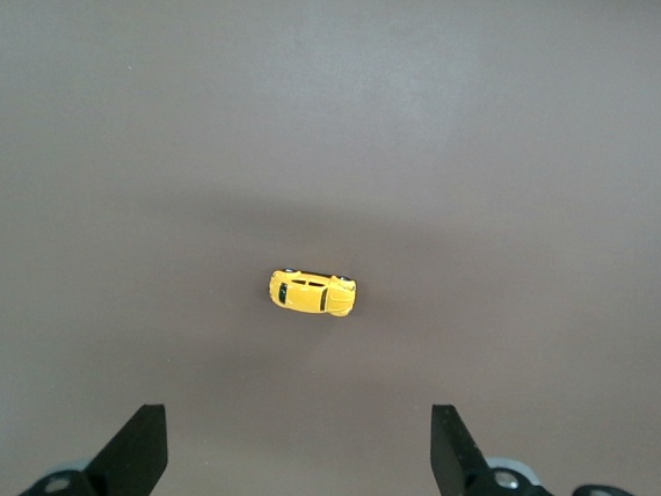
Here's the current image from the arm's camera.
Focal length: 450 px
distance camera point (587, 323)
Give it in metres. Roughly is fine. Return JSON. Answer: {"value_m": 0.56}
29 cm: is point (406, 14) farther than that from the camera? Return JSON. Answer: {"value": true}
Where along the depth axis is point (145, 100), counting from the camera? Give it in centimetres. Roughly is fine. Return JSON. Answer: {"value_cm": 52}
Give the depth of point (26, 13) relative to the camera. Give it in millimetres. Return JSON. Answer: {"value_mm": 507}
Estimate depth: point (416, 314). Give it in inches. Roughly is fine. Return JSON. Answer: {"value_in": 23}
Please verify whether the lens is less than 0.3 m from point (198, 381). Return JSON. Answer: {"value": false}
